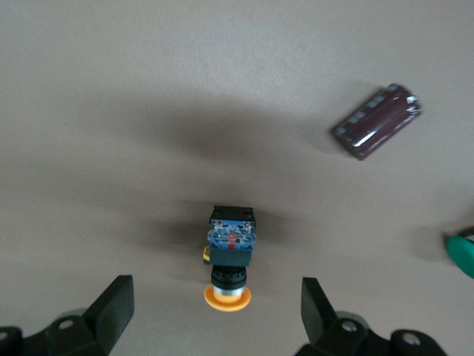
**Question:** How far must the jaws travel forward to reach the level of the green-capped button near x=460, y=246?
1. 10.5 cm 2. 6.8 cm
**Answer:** 2

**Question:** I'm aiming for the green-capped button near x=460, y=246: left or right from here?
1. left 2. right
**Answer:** 2

